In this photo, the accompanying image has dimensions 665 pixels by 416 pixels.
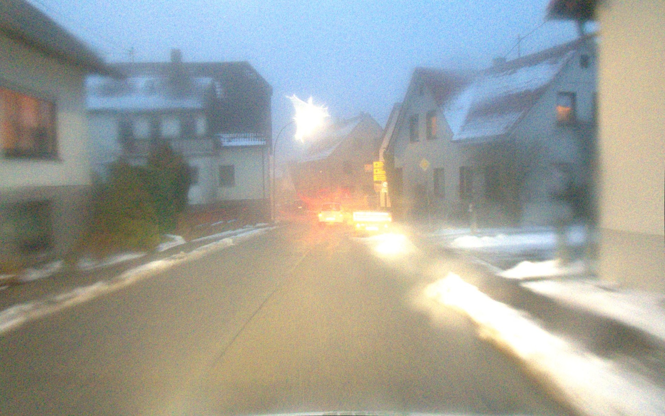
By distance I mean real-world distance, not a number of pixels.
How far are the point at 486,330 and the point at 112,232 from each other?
11188 mm

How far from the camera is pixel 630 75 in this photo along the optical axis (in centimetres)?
863

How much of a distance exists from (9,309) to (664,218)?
29.8ft

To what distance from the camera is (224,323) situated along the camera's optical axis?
23.1 ft

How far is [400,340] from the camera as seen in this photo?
20.7 ft

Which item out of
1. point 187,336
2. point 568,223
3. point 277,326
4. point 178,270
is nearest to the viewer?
point 187,336

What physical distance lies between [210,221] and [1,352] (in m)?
17.1

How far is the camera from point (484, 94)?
29.0m

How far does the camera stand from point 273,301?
28.1 ft

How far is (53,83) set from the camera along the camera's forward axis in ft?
44.1

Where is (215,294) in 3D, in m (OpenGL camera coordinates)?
(-2.04, -1.42, -9.28)

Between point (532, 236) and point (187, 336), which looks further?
point (532, 236)

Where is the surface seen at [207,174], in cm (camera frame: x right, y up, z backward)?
(-747, 167, -3212)

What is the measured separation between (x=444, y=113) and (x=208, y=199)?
14.0 metres

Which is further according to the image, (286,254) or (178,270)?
(286,254)

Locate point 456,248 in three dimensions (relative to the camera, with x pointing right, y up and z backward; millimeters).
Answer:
(3518, -1249, -16621)

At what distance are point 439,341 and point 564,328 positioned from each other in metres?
1.53

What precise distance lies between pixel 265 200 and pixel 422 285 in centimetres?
2554

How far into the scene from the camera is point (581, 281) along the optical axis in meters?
9.51

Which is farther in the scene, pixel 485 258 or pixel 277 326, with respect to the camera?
pixel 485 258

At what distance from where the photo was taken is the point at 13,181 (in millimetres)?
11666

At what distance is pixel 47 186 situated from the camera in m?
13.0

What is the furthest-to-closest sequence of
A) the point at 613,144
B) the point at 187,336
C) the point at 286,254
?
1. the point at 286,254
2. the point at 613,144
3. the point at 187,336
